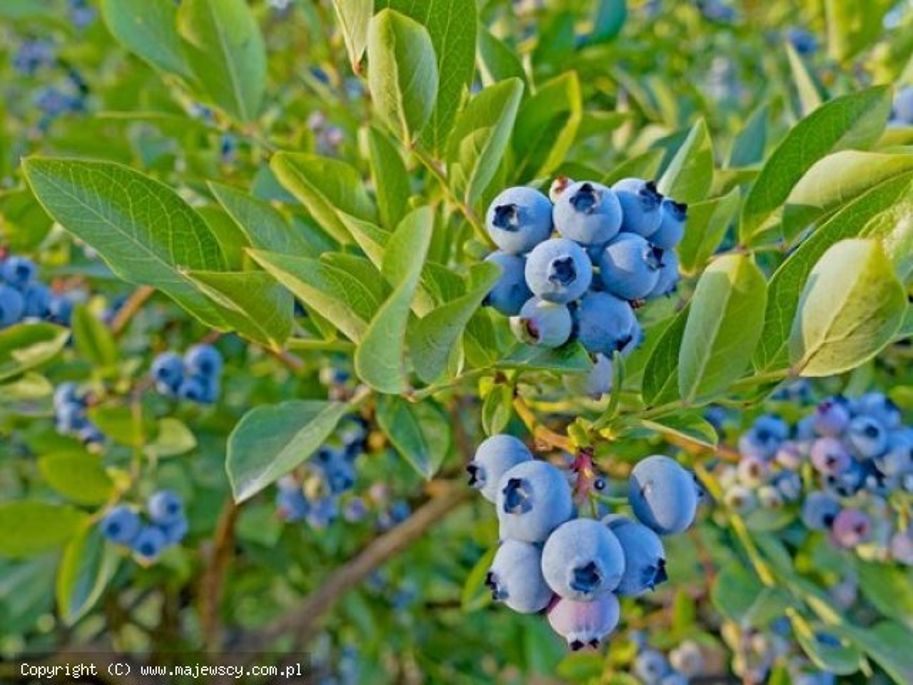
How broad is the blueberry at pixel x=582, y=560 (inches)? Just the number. 0.6
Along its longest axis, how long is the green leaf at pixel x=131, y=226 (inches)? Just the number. 2.1
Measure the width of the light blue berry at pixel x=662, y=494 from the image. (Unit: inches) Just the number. 0.6
